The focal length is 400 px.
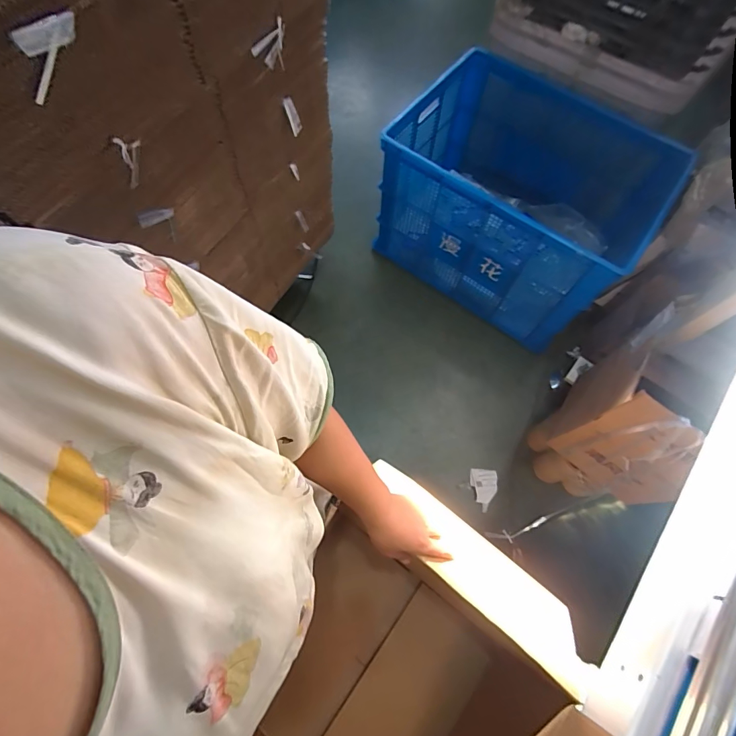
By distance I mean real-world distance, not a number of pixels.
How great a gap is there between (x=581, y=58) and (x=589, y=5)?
0.418ft

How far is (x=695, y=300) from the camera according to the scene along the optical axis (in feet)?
2.760

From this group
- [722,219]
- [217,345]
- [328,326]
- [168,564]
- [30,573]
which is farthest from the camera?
[328,326]

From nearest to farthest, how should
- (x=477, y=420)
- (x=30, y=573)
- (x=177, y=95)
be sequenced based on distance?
(x=30, y=573), (x=177, y=95), (x=477, y=420)

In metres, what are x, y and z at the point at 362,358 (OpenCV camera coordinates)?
(-0.017, -0.031, 1.366)

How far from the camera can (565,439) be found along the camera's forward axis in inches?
40.39

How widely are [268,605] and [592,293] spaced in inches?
46.16

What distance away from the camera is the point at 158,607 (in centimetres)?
16.6

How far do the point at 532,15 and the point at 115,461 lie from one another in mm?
1610

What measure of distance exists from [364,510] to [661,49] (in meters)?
1.457

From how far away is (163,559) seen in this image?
0.554 ft

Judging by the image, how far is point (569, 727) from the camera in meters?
0.412

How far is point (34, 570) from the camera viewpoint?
13.0 cm

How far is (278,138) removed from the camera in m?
0.863

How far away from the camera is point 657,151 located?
124.9cm

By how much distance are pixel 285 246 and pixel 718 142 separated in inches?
49.33

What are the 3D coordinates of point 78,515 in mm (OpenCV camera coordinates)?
(-103, 53, 143)

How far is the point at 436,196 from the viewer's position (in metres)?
1.219

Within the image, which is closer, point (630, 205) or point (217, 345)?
point (217, 345)

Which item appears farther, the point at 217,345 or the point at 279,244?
the point at 279,244

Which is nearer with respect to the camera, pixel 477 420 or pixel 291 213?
pixel 291 213

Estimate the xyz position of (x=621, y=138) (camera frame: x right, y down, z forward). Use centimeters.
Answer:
(81.9, -74.1, 129.0)

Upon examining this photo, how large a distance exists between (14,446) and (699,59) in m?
1.604
